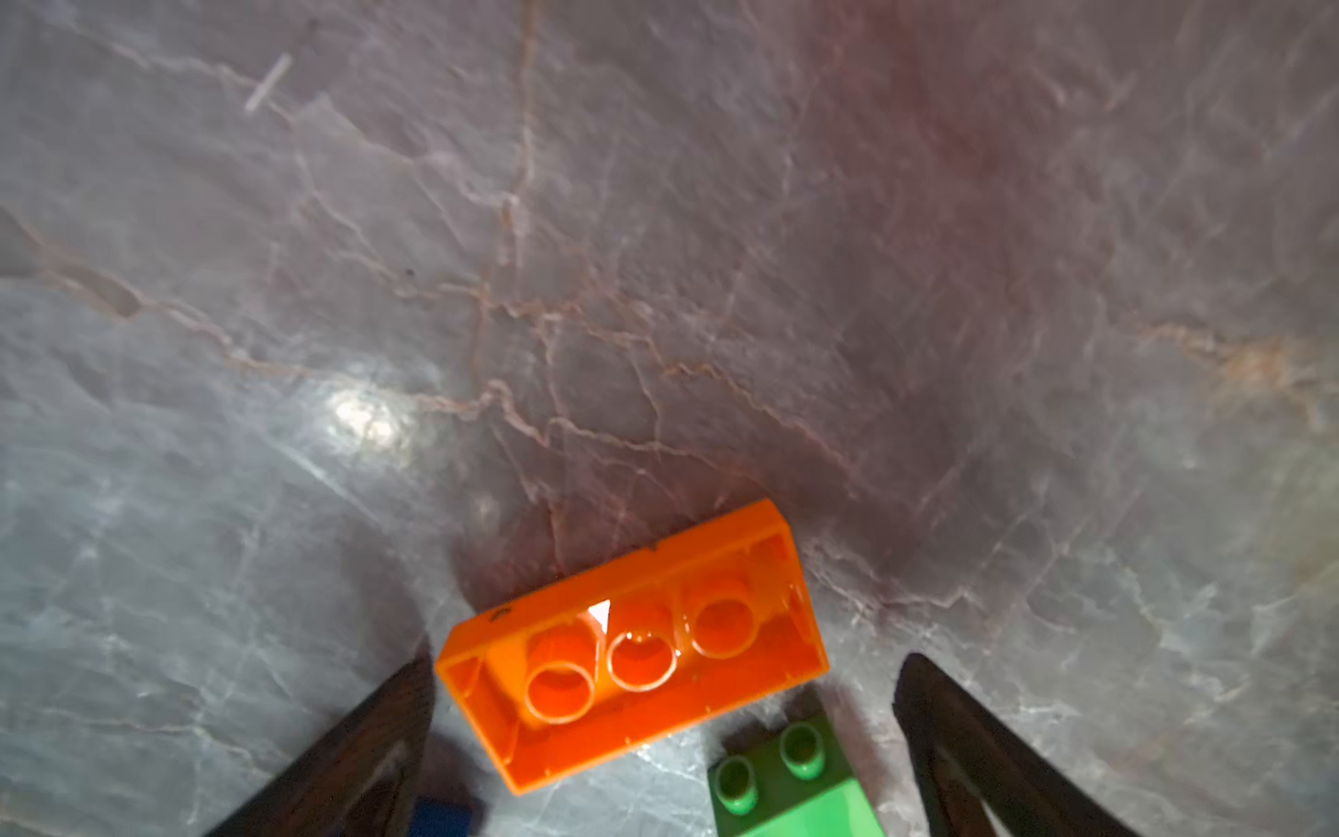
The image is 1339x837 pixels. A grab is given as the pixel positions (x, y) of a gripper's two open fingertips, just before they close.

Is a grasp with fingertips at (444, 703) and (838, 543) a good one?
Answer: Yes

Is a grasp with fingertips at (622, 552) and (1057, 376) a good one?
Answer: No

